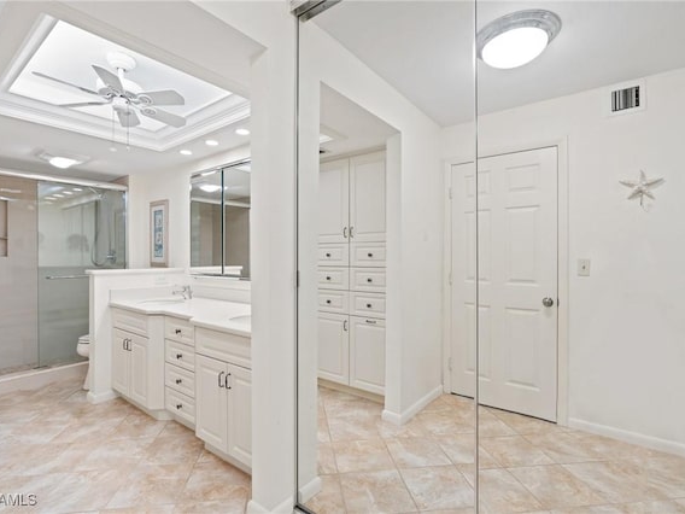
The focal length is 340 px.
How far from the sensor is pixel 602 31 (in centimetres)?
141

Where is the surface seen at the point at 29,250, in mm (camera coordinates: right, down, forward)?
(-3377, -71, 3589)

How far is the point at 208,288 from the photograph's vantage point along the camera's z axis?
3.23 m

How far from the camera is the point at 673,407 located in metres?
1.40

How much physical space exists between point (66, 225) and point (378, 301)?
3.92 metres

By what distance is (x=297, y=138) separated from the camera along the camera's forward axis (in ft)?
5.29

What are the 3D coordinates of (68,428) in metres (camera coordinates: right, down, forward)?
(-1.94, 1.21, 2.35)

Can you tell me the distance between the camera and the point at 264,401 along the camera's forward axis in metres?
1.50

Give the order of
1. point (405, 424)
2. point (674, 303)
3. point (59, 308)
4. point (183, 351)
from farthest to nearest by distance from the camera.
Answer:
point (59, 308), point (183, 351), point (405, 424), point (674, 303)

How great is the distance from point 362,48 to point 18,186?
3915 mm

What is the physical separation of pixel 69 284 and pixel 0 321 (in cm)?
65

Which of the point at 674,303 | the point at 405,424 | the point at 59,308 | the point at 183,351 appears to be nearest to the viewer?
the point at 674,303

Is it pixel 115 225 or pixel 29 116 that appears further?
pixel 115 225

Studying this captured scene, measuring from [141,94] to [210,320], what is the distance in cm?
148

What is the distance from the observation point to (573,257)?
1542 mm

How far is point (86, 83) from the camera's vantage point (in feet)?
7.76

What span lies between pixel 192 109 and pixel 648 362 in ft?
10.7

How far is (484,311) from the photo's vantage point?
1.68 m

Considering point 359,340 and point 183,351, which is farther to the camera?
point 183,351

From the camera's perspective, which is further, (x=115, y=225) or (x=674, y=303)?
(x=115, y=225)

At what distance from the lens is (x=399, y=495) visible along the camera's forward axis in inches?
59.6

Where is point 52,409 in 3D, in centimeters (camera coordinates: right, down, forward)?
(-232, 122, 267)

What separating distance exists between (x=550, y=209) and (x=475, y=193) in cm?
36
